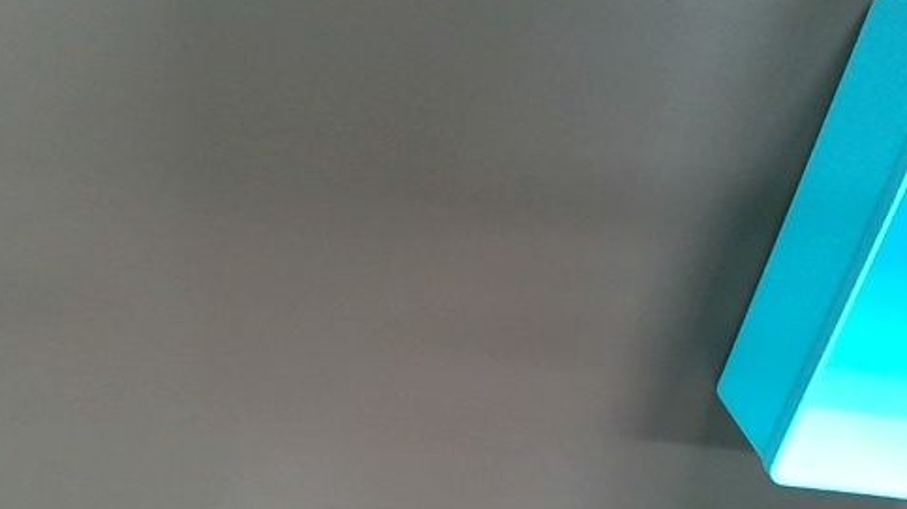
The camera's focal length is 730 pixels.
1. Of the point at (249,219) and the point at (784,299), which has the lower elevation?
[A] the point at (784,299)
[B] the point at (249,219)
B
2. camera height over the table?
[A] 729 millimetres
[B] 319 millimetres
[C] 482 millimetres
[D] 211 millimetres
C
